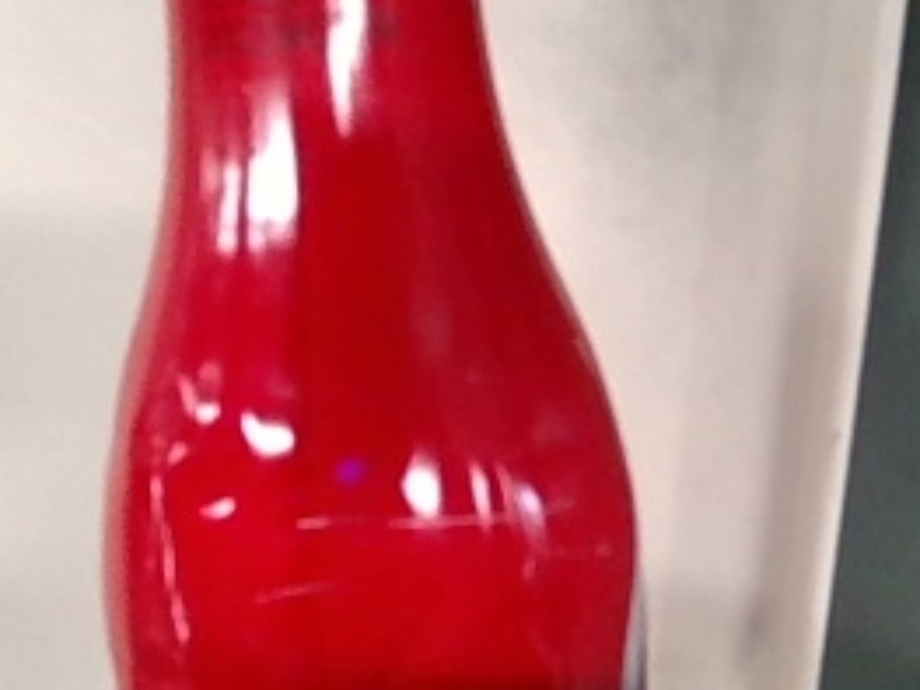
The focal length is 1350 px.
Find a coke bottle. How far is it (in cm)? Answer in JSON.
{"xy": [376, 628], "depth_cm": 9.7}
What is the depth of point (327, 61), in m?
0.095
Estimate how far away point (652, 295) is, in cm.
21.5
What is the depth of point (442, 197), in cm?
9.8
